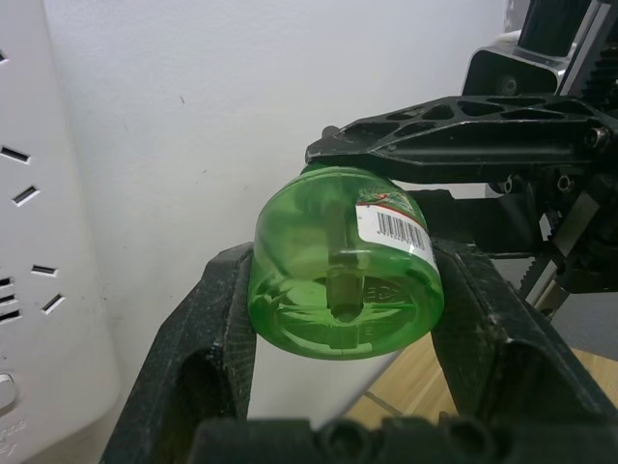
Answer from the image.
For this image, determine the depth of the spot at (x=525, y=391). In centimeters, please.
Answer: Looks like 6.3 centimeters.
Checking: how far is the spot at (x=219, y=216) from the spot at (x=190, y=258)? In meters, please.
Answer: Around 0.030 meters.
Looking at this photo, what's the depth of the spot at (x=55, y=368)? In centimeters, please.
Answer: About 14.9 centimeters from the camera.
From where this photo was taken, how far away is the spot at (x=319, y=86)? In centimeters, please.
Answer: Depth: 28.0 centimeters.
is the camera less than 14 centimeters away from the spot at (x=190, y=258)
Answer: No
